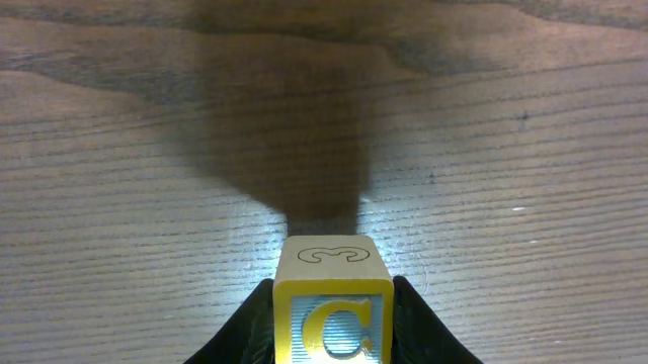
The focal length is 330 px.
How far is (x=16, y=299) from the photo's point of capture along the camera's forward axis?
12.4cm

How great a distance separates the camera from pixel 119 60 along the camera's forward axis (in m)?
0.100

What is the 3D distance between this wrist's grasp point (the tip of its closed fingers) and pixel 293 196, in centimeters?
3.9

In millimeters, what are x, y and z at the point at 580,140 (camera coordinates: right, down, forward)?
(93, -16, 119)

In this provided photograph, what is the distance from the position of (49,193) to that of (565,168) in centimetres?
18.6

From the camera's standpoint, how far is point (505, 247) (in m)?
0.132

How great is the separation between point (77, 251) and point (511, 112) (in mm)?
164

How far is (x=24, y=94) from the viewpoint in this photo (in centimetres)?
10.2

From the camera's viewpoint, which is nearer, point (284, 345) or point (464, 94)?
point (284, 345)

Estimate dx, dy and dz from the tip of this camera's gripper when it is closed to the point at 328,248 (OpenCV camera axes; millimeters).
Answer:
(2, -15, 1)

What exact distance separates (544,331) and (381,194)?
104 millimetres

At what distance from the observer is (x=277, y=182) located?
0.117 metres

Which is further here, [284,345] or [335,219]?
[335,219]

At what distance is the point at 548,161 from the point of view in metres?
0.121

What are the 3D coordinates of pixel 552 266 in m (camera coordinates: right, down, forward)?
(0.095, 0.035, 0.136)

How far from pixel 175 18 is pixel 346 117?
0.060 meters

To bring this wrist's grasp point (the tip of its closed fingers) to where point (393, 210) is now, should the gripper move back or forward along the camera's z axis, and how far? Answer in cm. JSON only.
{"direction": "forward", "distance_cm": 2.8}

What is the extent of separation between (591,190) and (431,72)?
0.081 metres

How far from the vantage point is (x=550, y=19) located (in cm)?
10.5

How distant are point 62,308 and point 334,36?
0.144 m

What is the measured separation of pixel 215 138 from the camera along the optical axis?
11.0 cm

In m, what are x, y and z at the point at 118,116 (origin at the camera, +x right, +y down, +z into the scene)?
(-0.067, -0.021, 0.106)

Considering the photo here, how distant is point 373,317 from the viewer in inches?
3.06

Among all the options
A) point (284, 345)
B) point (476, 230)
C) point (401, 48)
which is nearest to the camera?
point (284, 345)

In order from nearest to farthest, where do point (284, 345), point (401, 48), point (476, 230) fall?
1. point (284, 345)
2. point (401, 48)
3. point (476, 230)

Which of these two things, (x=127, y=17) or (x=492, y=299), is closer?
(x=127, y=17)

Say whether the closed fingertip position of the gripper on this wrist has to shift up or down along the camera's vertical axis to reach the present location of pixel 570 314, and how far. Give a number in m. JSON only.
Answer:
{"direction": "down", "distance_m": 0.026}
